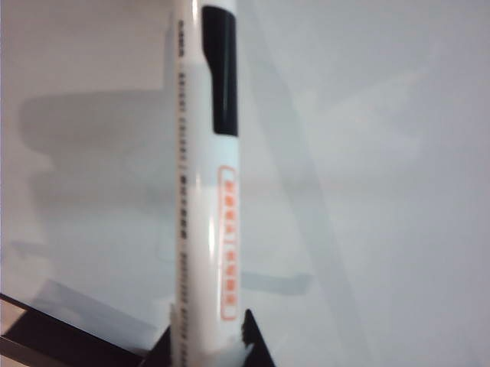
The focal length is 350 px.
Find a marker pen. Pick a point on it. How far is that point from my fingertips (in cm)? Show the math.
Where the fingertips would meet: pixel (216, 317), depth ~ 9.6 cm
Marker pen: pixel (205, 192), depth ~ 8.5 cm
Ahead = object depth - fingertip depth = 8.5 - 9.6 = -1.1 cm
Right of the fingertips ~ -0.2 cm
Down from the fingertips ~ -3.5 cm
Distance = sqrt(ahead**2 + right**2 + down**2) = sqrt((-1.1)**2 + (-0.2)**2 + (-3.5)**2) = 3.7 cm
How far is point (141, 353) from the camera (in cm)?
39.5
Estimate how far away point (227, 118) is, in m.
0.089
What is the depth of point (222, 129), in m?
0.088
